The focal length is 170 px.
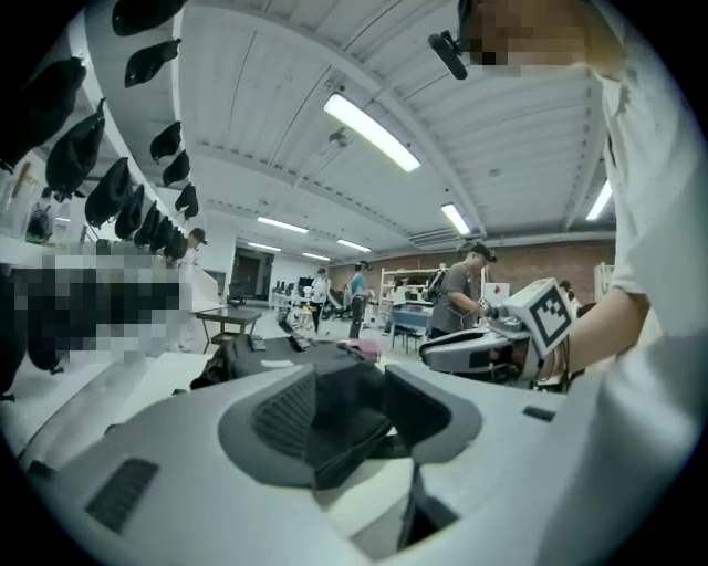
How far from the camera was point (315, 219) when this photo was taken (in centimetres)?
408.5

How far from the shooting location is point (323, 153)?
65.57 inches

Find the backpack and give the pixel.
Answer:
(278, 359)

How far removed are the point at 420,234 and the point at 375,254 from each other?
4.698 ft

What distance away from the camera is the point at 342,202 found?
9.986 feet

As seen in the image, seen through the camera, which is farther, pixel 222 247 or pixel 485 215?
pixel 222 247

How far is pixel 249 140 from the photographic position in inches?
64.28

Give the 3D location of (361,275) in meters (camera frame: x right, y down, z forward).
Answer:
(0.128, -0.122, 3.012)

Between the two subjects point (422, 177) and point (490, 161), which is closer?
point (490, 161)

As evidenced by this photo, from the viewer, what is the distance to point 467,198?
219.1cm

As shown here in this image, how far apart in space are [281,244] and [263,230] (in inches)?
27.65

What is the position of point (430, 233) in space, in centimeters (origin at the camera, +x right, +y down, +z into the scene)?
(200.3, -127.7, 403.4)

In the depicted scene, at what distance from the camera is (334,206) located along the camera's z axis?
3372 millimetres

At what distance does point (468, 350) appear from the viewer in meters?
0.157

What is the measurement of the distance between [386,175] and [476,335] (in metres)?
2.793

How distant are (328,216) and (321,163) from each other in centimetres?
170.7

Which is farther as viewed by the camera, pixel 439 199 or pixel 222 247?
pixel 222 247

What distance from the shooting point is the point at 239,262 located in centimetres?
450.5
